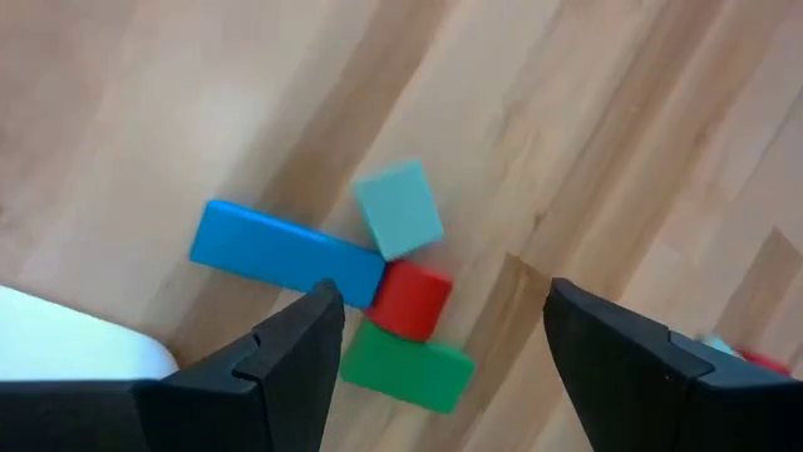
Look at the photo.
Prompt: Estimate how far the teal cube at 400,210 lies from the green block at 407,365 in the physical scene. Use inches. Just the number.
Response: 2.9

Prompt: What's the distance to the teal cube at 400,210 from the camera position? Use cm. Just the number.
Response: 17.3

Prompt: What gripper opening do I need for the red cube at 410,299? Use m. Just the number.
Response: 0.032

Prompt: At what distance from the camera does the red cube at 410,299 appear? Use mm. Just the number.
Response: 181

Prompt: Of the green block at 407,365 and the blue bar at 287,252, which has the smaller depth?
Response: blue bar

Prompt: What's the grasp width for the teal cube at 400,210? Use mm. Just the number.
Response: 31

